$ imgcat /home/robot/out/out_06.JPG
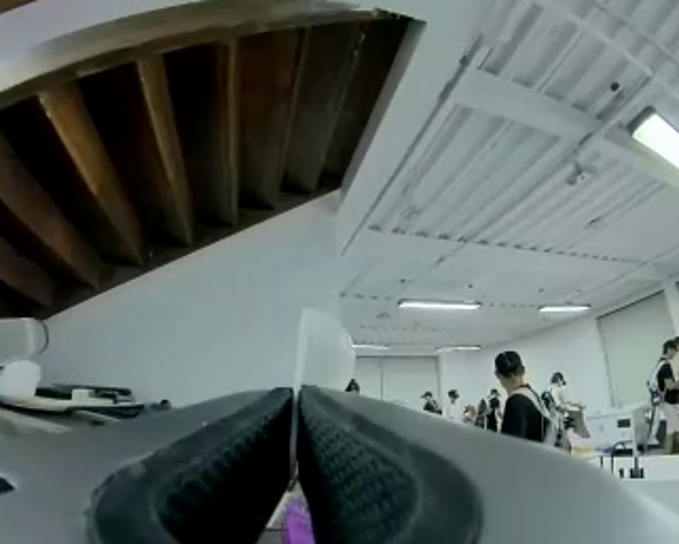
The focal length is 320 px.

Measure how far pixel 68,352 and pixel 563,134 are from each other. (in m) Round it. 3.0 m
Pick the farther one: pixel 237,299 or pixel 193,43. Pixel 237,299
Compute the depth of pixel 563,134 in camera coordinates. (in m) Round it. 1.6 m
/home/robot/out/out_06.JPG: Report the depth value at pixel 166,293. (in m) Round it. 1.6 m
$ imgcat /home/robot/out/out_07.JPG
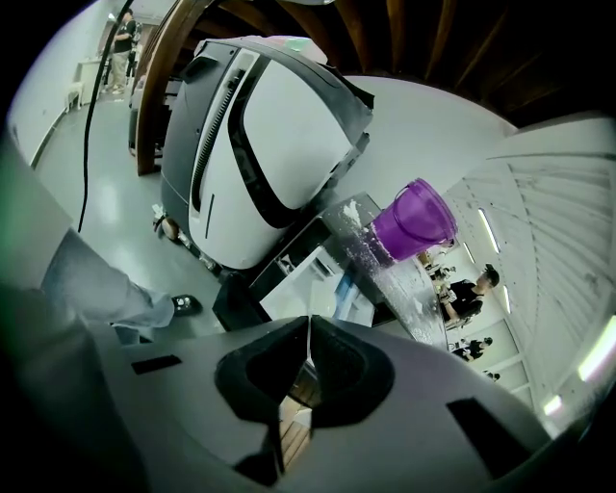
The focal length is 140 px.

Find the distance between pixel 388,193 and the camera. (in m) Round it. 1.3 m
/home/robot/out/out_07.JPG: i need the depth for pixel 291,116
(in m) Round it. 0.3 m
